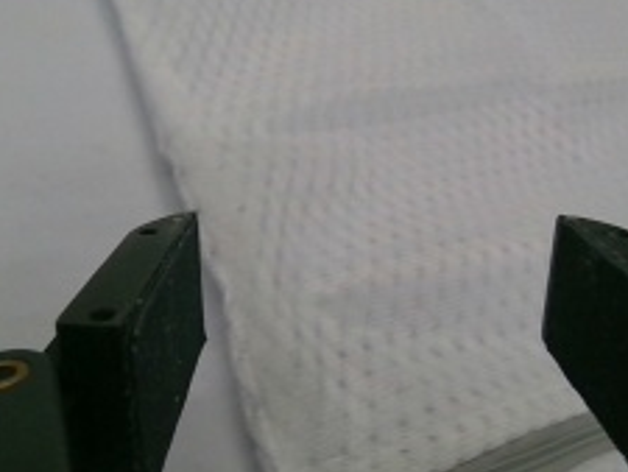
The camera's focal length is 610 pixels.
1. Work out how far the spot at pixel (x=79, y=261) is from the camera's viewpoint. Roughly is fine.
Around 6 inches
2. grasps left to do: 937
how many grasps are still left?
there are 937 grasps left to do.
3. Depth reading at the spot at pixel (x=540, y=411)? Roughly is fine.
Around 6 inches
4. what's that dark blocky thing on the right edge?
it's one of the gripper's fingers.
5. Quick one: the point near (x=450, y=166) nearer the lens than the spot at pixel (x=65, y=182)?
Nope
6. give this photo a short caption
white textured cloth between gripper fingers
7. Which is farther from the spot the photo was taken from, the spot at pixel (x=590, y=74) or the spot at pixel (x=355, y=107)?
The spot at pixel (x=590, y=74)
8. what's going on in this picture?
a gripper's two dark fingers are held over a white, dimpled piece of cloth-like material lying on a pale surface.
